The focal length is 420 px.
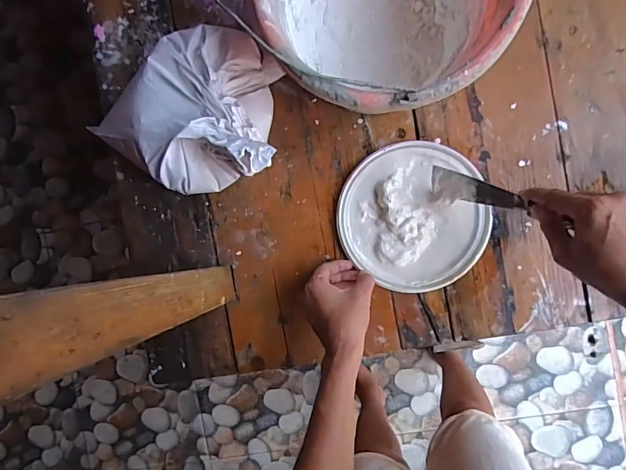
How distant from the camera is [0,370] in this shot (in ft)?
0.53

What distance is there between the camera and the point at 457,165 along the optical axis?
1.731ft

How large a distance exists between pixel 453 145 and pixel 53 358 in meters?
0.48

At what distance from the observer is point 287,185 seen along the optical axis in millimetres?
546

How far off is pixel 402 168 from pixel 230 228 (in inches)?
8.91

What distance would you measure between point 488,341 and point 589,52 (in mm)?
877

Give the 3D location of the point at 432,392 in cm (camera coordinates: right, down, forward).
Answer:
(34.4, 46.0, 121.4)

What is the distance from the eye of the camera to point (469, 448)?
630 millimetres

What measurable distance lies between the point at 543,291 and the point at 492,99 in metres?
0.24

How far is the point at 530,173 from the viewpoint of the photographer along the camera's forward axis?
0.53 metres

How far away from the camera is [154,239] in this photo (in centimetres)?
55.9

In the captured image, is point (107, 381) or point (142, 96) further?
point (107, 381)

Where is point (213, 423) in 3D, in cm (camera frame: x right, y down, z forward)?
(-31.0, 58.5, 125.4)

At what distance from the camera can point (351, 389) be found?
412mm

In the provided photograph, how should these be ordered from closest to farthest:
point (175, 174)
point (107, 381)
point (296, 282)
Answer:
1. point (175, 174)
2. point (296, 282)
3. point (107, 381)

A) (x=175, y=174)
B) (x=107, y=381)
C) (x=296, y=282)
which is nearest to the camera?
(x=175, y=174)

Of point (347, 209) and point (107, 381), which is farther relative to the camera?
point (107, 381)

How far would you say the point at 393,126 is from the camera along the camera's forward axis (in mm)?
541

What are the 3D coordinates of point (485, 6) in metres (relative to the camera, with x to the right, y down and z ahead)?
(0.165, -0.218, 0.436)

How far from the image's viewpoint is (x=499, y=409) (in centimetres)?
121.1

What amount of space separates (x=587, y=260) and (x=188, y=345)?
0.45 meters

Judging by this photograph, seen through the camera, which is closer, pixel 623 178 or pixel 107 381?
pixel 623 178

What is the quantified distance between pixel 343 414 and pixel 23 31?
4.833 ft
